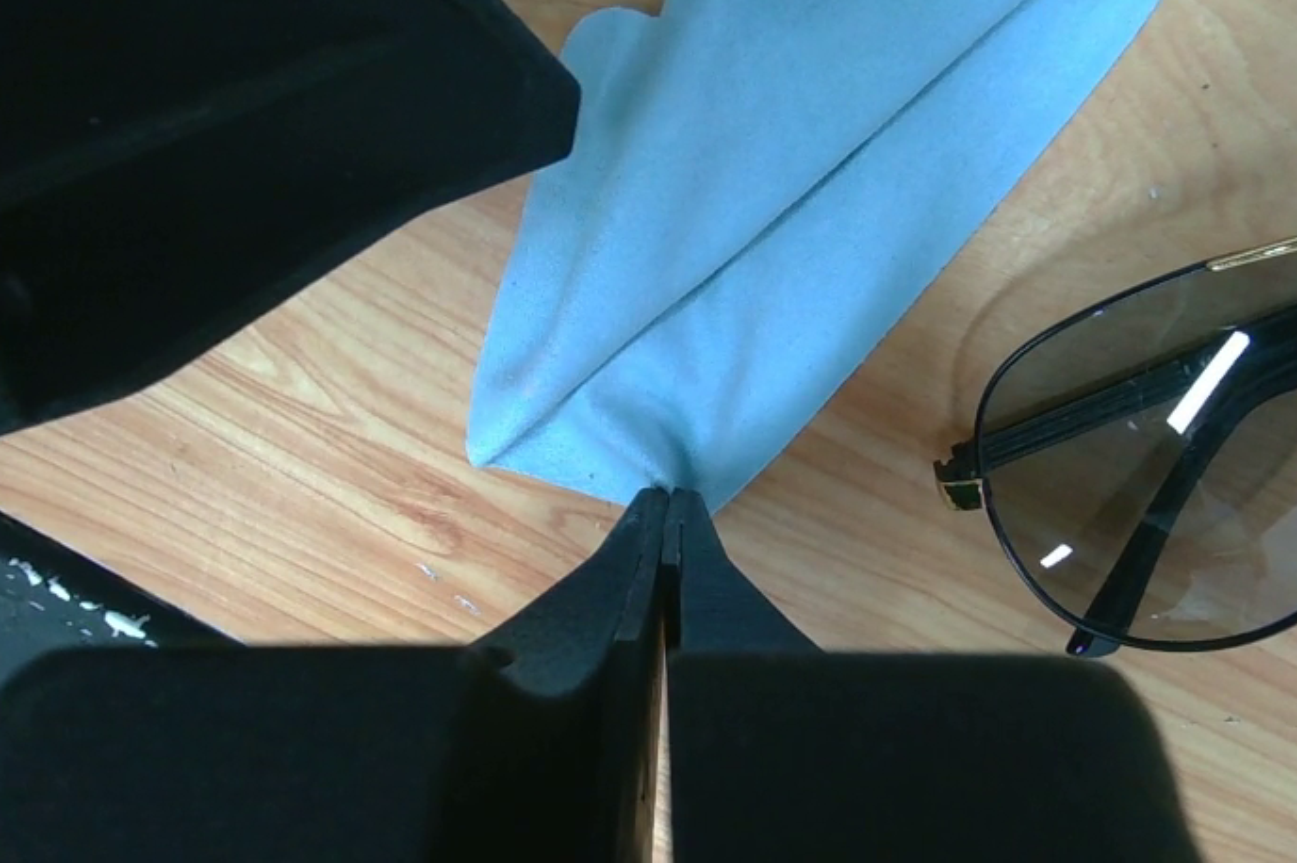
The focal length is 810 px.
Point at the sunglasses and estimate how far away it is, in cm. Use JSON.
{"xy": [1231, 449], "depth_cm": 12.7}
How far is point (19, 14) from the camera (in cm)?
6.4
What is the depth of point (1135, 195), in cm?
11.8
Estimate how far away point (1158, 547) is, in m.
0.12
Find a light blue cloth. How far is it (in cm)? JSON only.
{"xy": [798, 206], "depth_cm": 12.7}
